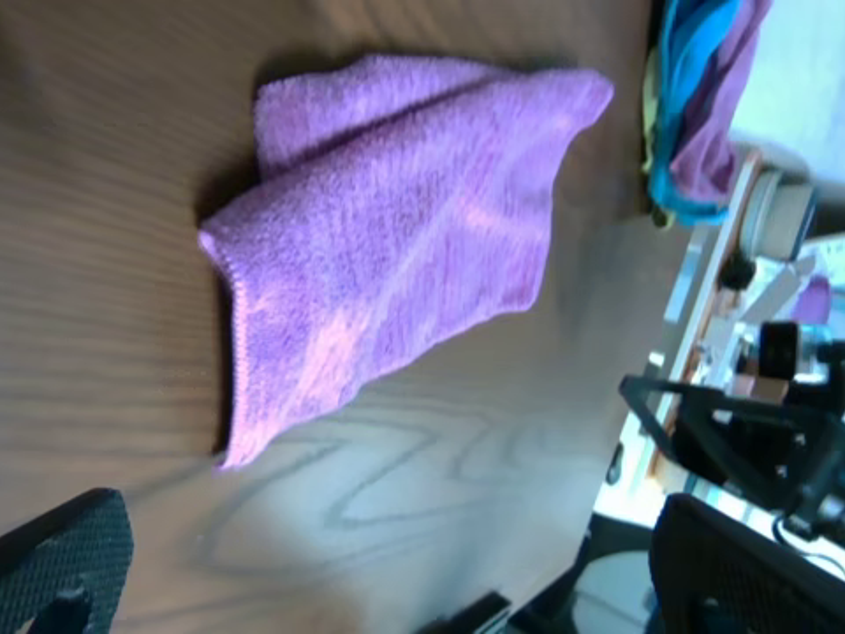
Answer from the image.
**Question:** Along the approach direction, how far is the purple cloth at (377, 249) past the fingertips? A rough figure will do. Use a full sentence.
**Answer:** For the fingertips to be even with the purple cloth at (377, 249), the arm must advance 16 cm.

